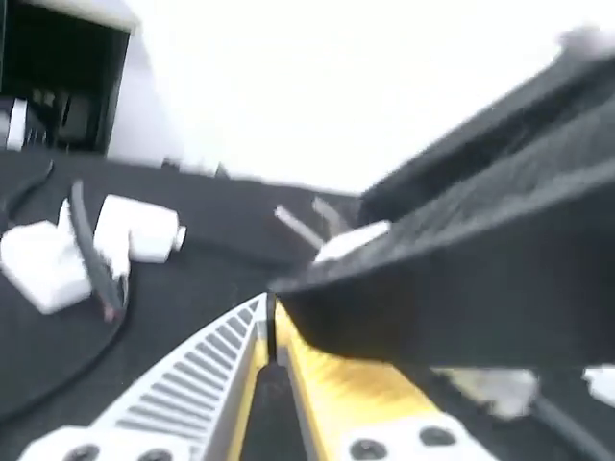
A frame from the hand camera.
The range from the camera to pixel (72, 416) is 0.19 m.
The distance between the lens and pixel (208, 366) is 0.10 m.
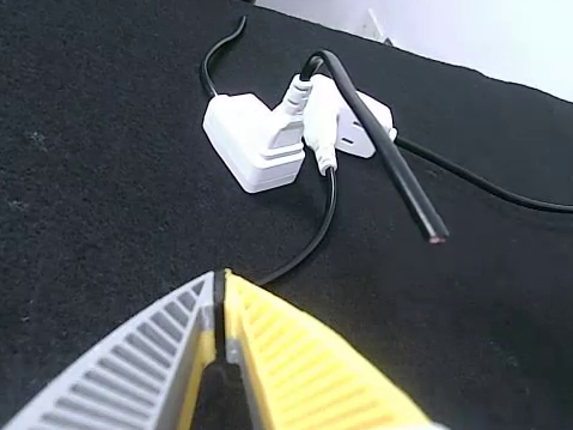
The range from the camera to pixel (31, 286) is 0.17 m.
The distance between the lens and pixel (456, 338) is 0.24 m.
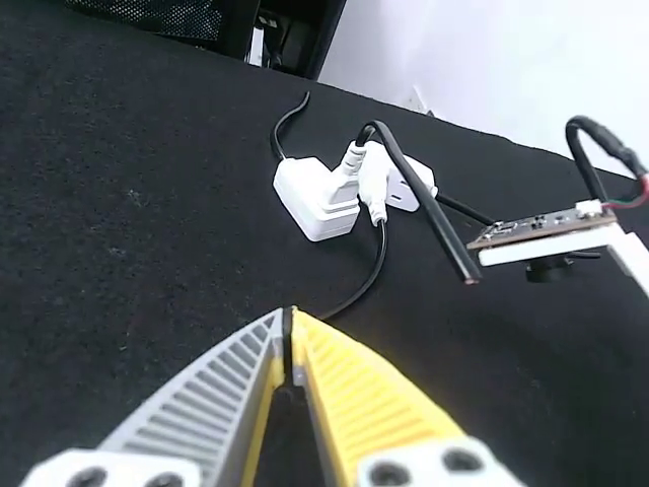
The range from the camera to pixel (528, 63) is 1.12 m.
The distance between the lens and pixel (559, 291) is 0.30 m.
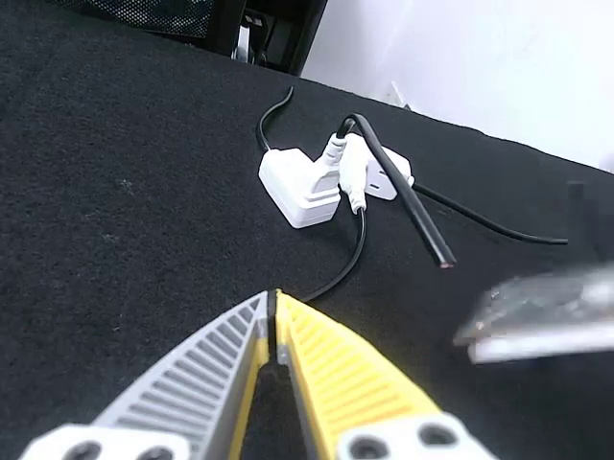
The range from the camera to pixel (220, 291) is 0.20 m.
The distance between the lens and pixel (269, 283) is 0.21 m.
